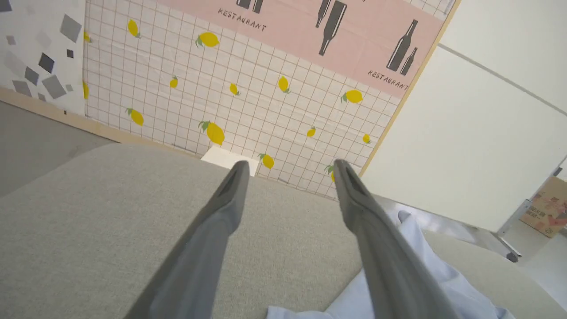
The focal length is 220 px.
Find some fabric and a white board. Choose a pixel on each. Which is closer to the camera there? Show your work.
Fabric: pixel (351, 306), depth ~ 25.8 cm
White board: pixel (471, 152), depth ~ 111.6 cm
Compare the depths: 25.8 < 111.6
Answer: fabric
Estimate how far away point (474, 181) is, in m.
1.193
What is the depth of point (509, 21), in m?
0.840
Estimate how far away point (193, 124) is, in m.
0.940
